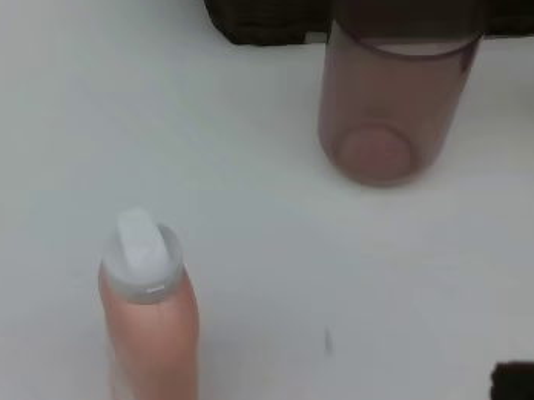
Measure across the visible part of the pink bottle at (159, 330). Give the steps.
True span ≈ 3.4 cm
Edges: (107, 337), (199, 326)
Apparent span = √((199 - 107)² + (337 - 326)²) = 93 px
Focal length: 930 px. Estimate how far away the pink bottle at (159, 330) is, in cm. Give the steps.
Depth = focal length · true span / apparent span = 930 · 3.4 / 93 = 34.0 cm
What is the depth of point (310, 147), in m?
0.490
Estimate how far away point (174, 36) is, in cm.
54.8
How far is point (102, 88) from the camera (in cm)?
52.2
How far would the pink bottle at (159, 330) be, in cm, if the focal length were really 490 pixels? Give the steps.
Depth = focal length · true span / apparent span = 490 · 3.4 / 93 = 17.9 cm
